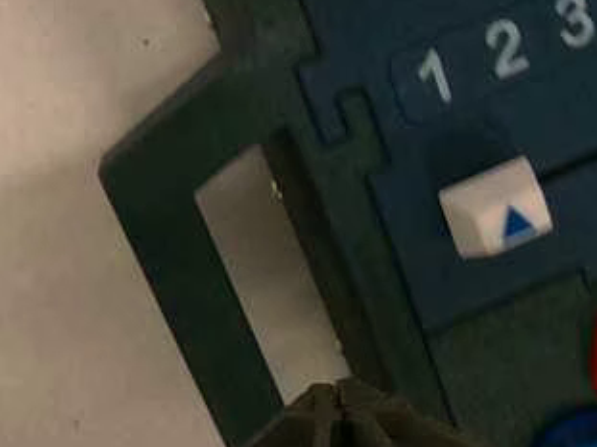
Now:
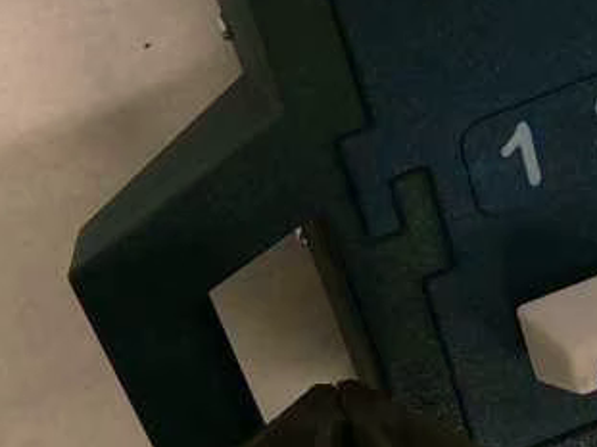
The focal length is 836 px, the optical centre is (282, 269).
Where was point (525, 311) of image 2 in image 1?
[443, 195]
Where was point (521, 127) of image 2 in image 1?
[432, 56]
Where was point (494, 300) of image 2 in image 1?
[421, 191]
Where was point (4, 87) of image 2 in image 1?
[30, 77]
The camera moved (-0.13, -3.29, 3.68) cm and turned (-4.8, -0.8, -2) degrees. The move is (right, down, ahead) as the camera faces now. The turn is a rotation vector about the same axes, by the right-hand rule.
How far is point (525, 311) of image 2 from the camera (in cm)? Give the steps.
Match in image 1: (443, 195)
Lens distortion: small
With the camera's turn undone = (443, 195) rotated by (4.8, 0.8, 2) degrees = (461, 129)
Shift in y = 129 − 311 = -182 px
Pixels from centre = 129 − 269 = -140 px
Depth = (focal length × move down − pixels from centre × move ahead) / shift = (836 × (-3.29) − (-140) × 3.68) / (-182) = (-2750.44 − (-515.2)) / (-182) = -2235.24 / (-182) = 12.3 cm
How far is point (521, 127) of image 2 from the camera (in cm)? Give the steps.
Match in image 1: (432, 56)
Lens distortion: small
With the camera's turn undone = (432, 56) rotated by (4.8, 0.8, 2) degrees = (457, -15)
Shift in y = -15 − 127 = -142 px
Pixels from centre = -15 − 269 = -284 px
Depth = (focal length × move down − pixels from centre × move ahead) / shift = (836 × (-3.29) − (-284) × 3.68) / (-142) = (-2750.44 − (-1045.12)) / (-142) = -1705.32 / (-142) = 12.0 cm
